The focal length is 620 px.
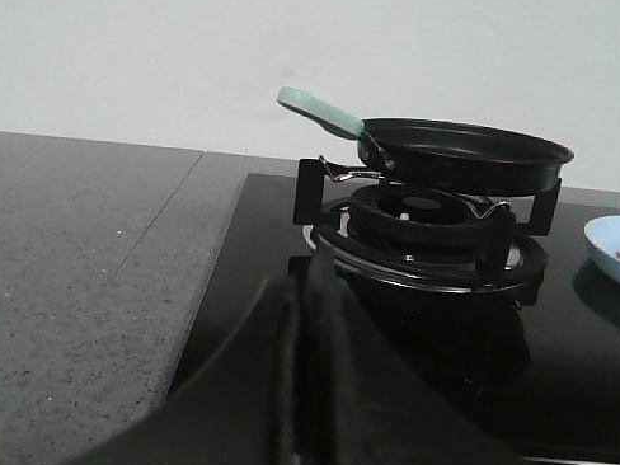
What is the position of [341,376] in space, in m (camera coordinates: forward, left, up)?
(0.085, -0.004, -0.019)

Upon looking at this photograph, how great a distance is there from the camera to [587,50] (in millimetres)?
706

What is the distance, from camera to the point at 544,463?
269 millimetres

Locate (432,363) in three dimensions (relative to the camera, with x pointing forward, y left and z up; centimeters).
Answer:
(32.9, -6.3, -6.7)

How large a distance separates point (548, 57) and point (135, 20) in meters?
0.474

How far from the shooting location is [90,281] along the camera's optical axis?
0.390 metres

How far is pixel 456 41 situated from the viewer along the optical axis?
2.300ft

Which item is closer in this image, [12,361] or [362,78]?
[12,361]

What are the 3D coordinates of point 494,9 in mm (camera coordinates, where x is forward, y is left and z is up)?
(689, -209, 252)

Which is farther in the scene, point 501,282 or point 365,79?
point 365,79

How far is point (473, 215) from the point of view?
16.73 inches

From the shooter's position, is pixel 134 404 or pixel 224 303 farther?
pixel 224 303

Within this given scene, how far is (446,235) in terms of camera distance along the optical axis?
42.7cm

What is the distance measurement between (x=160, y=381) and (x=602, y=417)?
0.206 m

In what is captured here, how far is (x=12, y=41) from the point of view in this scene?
0.696 m

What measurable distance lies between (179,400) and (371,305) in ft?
1.032

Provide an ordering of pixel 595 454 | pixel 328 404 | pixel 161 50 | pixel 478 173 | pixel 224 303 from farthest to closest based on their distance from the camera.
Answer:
pixel 161 50 → pixel 478 173 → pixel 224 303 → pixel 595 454 → pixel 328 404

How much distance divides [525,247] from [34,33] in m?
0.572

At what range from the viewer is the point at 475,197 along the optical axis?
1.357 ft

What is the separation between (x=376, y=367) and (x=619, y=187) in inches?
30.59

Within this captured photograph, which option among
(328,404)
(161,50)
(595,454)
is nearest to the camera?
(328,404)

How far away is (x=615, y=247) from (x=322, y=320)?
1.558 ft

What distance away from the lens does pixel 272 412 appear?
0.250 feet
